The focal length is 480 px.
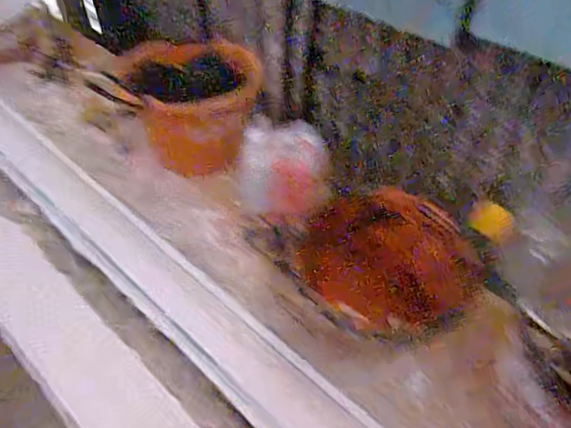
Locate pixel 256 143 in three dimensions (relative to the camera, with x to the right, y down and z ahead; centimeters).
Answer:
(-5.1, -12.3, 83.5)

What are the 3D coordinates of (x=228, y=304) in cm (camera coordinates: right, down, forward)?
(-8.7, 13.8, 72.9)

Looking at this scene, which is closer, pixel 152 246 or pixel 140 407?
pixel 140 407

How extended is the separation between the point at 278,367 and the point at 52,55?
118.5 cm

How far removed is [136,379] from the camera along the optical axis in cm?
65.1

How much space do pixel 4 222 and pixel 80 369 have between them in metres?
0.359

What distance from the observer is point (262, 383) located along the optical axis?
639 millimetres

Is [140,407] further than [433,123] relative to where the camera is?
No

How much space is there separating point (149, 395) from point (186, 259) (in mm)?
233

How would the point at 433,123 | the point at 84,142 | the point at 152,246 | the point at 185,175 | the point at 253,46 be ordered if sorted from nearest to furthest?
the point at 433,123 < the point at 152,246 < the point at 253,46 < the point at 185,175 < the point at 84,142

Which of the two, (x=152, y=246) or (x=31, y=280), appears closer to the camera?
(x=31, y=280)

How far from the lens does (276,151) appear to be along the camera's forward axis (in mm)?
816

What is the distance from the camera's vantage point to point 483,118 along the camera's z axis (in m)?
0.646

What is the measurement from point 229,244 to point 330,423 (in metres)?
0.370

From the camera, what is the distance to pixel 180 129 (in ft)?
3.362

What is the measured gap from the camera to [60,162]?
3.203ft

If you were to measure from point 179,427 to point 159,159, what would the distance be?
58.2 centimetres

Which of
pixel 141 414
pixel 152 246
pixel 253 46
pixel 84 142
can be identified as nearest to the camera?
pixel 141 414

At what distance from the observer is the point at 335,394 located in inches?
25.28

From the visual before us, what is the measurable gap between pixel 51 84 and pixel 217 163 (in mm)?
620

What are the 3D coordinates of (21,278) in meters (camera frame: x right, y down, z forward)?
(-0.411, 0.100, 0.749)

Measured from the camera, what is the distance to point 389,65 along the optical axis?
73.1 centimetres

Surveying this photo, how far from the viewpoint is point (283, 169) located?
810 millimetres
